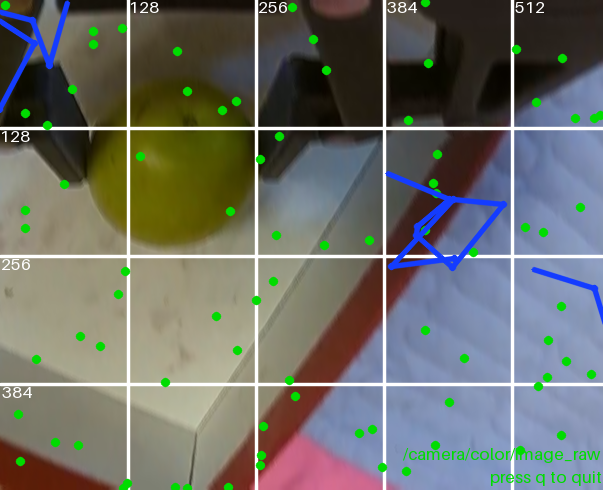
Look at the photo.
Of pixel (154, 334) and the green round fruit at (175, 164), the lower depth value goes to the green round fruit at (175, 164).
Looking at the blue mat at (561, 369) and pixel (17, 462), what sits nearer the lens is pixel (17, 462).
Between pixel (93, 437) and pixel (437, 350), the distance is 5 in.
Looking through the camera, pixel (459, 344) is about 9 in away.
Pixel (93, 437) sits 8 in from the camera.
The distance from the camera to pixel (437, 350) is 9 in.
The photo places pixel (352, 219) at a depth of 7 in.
